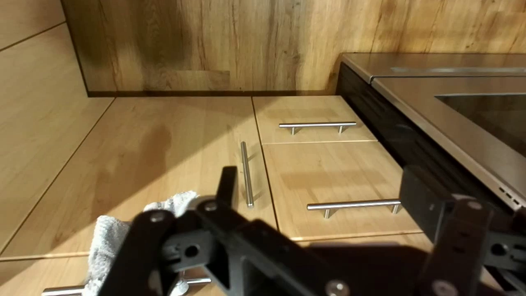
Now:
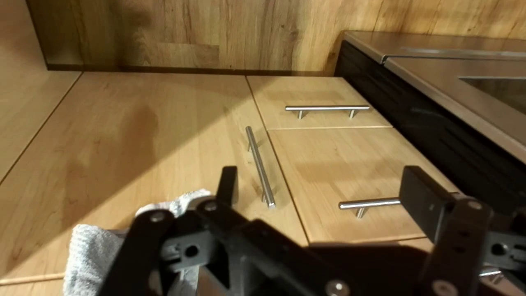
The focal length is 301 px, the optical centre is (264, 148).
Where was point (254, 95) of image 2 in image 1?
[255, 114]
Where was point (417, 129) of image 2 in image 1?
[396, 142]
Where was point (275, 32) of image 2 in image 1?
[278, 57]
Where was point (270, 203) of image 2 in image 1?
[249, 205]
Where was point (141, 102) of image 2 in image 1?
[159, 122]
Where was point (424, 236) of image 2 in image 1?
[382, 234]
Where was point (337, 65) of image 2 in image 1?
[338, 85]
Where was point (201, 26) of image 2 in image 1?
[213, 55]
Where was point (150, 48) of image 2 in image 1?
[171, 75]
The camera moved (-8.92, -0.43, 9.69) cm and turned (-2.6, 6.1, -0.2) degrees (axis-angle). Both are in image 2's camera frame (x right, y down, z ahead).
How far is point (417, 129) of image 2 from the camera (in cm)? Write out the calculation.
In image 1: (396, 142)
Lens distortion: small
With the camera's turn undone = (396, 142) rotated by (2.6, -6.1, 0.2) degrees = (360, 129)
Parallax in x = 360 − 417 = -57 px
Pixels from centre = 360 − 264 = 96 px
Depth = (focal length × move right − pixels from centre × move ahead) ÷ parallax = (301 × (-8.92) − 96 × 9.69) ÷ (-57) = (-2684.92 − 930.24) ÷ (-57) = -3615.16 ÷ (-57) = 63.4 cm
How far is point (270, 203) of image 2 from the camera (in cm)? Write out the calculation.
In image 1: (249, 205)
Lens distortion: small
With the camera's turn undone = (249, 205) rotated by (2.6, -6.1, 0.2) degrees = (217, 191)
Parallax in x = 217 − 270 = -53 px
Pixels from centre = 217 − 264 = -47 px
Depth = (focal length × move right − pixels from centre × move ahead) ÷ parallax = (301 × (-8.92) − (-47) × 9.69) ÷ (-53) = (-2684.92 − (-455.43)) ÷ (-53) = -2229.49 ÷ (-53) = 42.1 cm
